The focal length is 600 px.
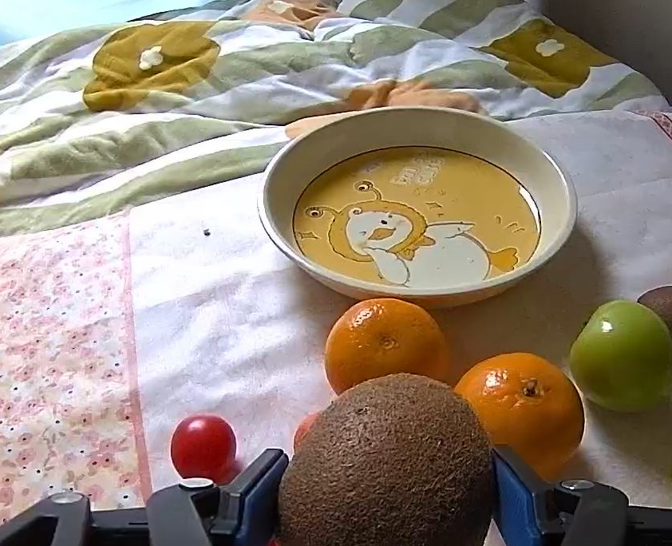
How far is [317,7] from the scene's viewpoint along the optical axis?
1.202 metres

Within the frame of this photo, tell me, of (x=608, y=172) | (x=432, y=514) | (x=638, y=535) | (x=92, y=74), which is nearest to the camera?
(x=638, y=535)

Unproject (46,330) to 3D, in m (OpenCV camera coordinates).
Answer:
(-0.191, 0.034, 0.358)

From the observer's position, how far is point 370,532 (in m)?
0.116

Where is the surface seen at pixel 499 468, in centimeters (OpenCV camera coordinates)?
(3.8, 4.5, 12.9)

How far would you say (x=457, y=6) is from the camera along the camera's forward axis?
1.098 m

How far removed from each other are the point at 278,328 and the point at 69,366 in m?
0.132

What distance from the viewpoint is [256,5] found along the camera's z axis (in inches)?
47.11

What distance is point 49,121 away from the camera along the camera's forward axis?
3.034 ft

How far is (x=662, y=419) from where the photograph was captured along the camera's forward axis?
0.897 feet

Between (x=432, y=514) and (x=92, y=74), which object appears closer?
(x=432, y=514)

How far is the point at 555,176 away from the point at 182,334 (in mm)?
261

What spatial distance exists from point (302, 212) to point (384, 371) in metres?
0.169

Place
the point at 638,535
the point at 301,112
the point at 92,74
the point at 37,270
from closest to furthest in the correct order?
the point at 638,535 → the point at 37,270 → the point at 301,112 → the point at 92,74

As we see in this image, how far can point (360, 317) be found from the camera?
11.09 inches

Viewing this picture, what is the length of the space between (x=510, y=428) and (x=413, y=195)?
0.216m

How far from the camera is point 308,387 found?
1.018 feet

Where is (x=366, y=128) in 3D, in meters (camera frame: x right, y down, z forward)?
(0.022, -0.111, 0.448)

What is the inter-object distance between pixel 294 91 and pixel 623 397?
2.439ft

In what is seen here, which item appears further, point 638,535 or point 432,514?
point 432,514

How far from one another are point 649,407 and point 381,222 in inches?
8.17

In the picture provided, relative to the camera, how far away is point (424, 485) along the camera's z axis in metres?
0.120

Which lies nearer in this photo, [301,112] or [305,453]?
[305,453]
